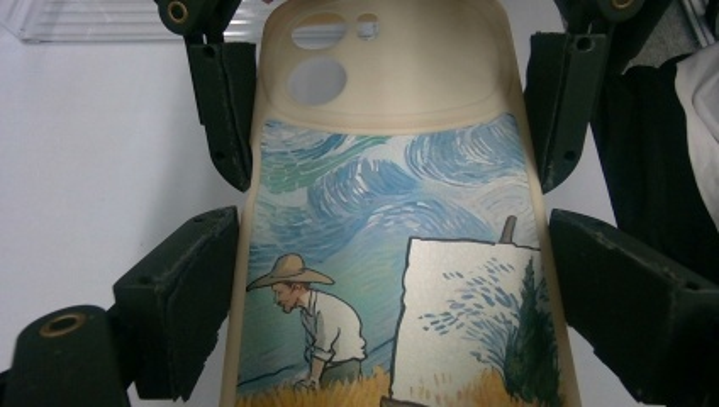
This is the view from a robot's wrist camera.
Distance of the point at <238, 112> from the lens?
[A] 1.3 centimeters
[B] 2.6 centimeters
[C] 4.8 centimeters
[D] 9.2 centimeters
[D] 9.2 centimeters
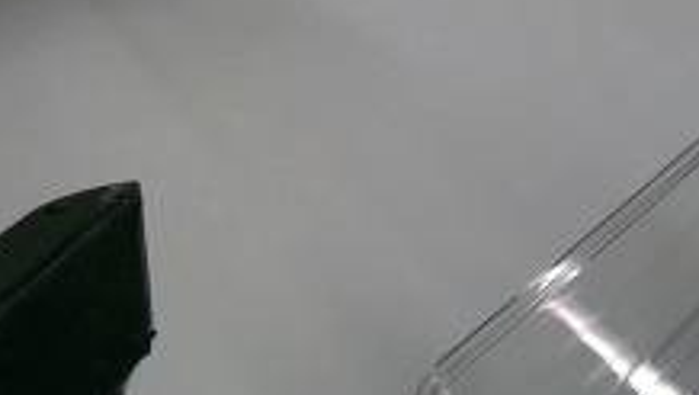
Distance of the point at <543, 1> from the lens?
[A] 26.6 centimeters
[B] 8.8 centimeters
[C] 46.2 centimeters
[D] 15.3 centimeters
[A] 26.6 centimeters
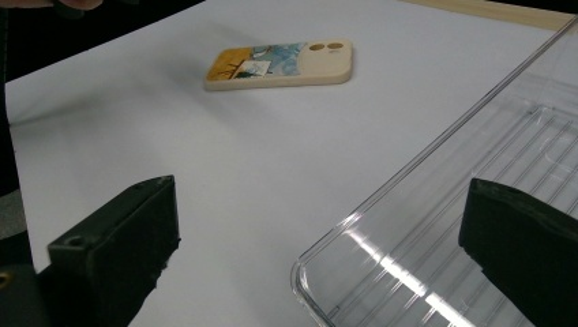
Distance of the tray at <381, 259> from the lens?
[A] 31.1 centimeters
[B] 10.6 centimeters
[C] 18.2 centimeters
[C] 18.2 centimeters
